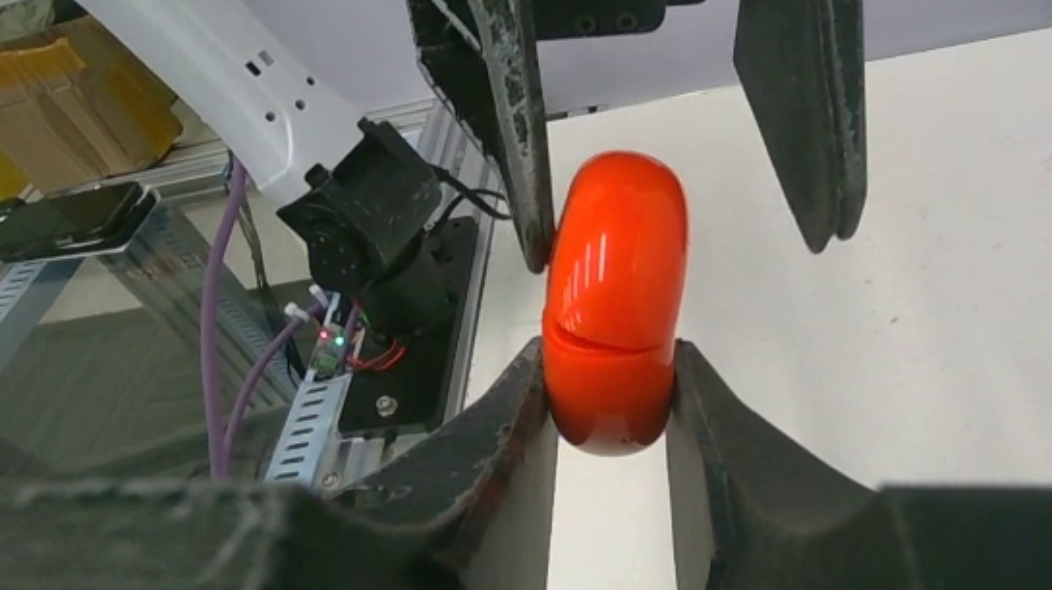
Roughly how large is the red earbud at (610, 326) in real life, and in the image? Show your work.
Physical span ≈ 4.7 cm
Endpoints: (597, 451), (629, 152)
Apparent span = sqrt((629 - 597)^2 + (451 - 152)^2) = 301 px
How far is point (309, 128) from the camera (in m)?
0.421
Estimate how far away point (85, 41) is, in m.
0.729
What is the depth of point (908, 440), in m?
0.396
